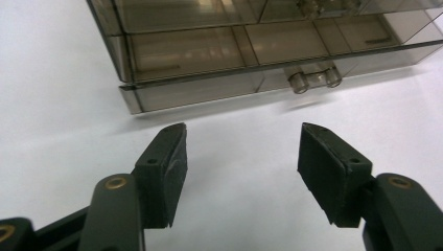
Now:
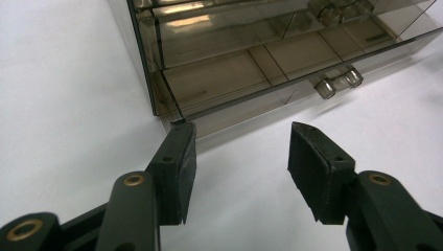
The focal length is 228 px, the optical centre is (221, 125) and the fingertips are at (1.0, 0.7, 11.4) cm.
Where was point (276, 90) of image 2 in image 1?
[243, 74]
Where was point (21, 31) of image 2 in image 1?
out of view
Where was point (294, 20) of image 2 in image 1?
[269, 3]
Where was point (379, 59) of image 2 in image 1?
[368, 62]
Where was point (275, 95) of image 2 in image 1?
[243, 80]
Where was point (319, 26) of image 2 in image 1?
[299, 15]
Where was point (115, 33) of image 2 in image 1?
out of view
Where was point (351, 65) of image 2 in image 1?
[332, 62]
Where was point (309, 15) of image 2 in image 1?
[289, 1]
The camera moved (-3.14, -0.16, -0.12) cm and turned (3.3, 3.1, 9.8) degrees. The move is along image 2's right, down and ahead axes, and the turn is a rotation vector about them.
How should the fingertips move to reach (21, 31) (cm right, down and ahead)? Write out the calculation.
In image 1: out of view, so can't triangulate
Depth by eye ≈ 15.1 cm
Right of the camera ≈ -13.4 cm
Down from the camera ≈ -6.3 cm
From the fingertips = (right, down, depth) − fingertips = (-13.4, -6.3, 15.1) − (1.0, 0.7, 11.4) = (-14.4, -7.0, 3.7) cm
Between the fingers? no
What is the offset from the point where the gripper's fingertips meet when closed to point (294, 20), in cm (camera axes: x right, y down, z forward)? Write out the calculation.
In image 1: (269, 3)
Lens distortion: small
With the camera's turn undone = (269, 3) rotated by (-3.3, -3.1, -9.8) degrees = (236, 15)
Parallax in x = 236 − 294 = -58 px
Pixels from centre = 236 − 221 = 15 px
Depth = (focal length × move right − pixels from centre × move ahead) ÷ parallax = (228 × (-3.14) − 15 × (-0.12)) ÷ (-58) = (-715.92 − (-1.8)) ÷ (-58) = -714.12 ÷ (-58) = 12.3 cm
Right of the camera = (x − centre x) × depth ÷ focal length = (294 − 221) × 12.3 ÷ 228 = 3.9 cm
Down from the camera = (y − centre y) × depth ÷ focal length = (20 − 125) × 12.3 ÷ 228 = -5.7 cm
From the fingertips = (right, down, depth) − fingertips = (3.9, -5.7, 12.3) − (1.0, 0.7, 11.4) = (2.9, -6.4, 0.9) cm
Between the fingers? no
